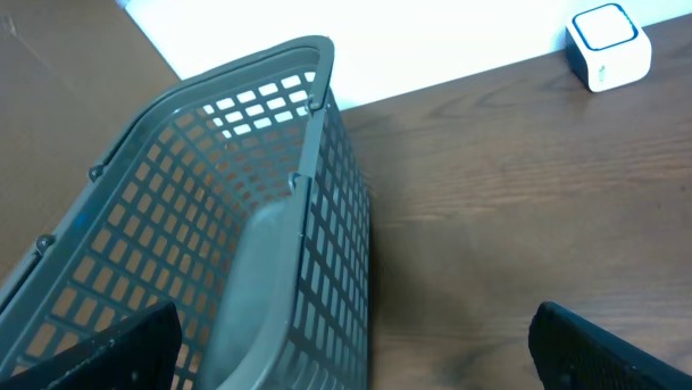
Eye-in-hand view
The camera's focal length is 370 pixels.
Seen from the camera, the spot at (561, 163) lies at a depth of 525 mm.
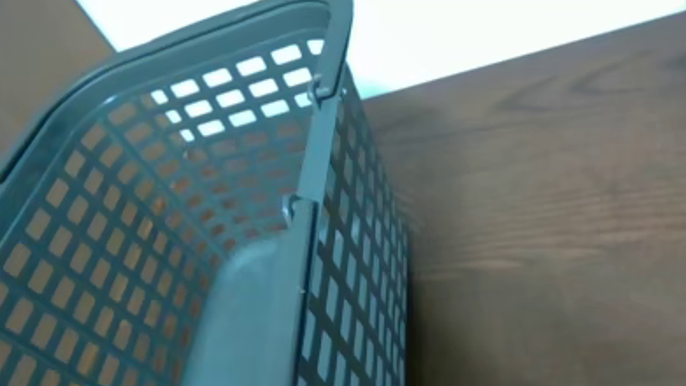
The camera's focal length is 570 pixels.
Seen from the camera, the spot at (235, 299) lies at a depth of 645 mm.
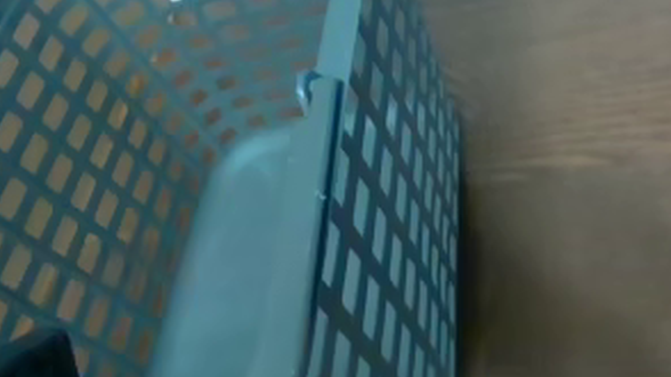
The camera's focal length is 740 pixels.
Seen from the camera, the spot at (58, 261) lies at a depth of 518 mm.
